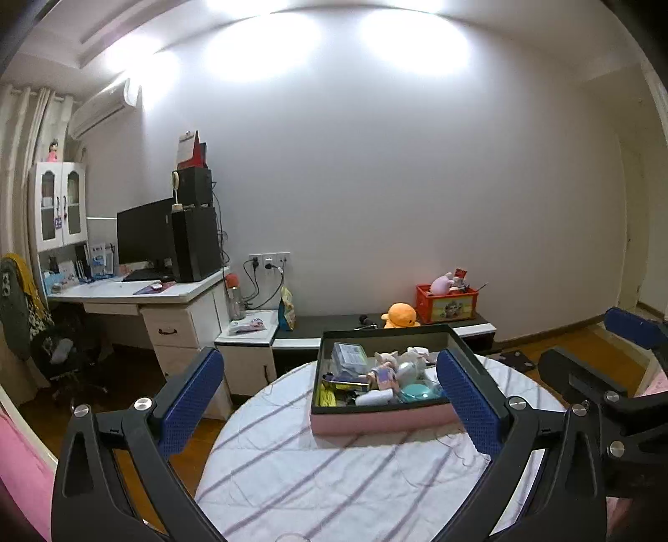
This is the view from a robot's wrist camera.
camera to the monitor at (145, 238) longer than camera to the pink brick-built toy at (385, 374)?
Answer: Yes.
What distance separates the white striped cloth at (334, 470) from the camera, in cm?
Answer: From where the picture was taken, the white striped cloth at (334, 470) is about 25 centimetres away.
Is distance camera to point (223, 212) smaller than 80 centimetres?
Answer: No.
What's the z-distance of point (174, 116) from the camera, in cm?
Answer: From the viewpoint of this photo, point (174, 116) is 125 centimetres away.
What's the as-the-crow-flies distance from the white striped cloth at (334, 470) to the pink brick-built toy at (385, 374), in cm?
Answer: The vector from the white striped cloth at (334, 470) to the pink brick-built toy at (385, 374) has a length of 17 centimetres.
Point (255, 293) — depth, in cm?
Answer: From the viewpoint of this photo, point (255, 293) is 148 centimetres away.
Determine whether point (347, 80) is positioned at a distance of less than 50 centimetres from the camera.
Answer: No.
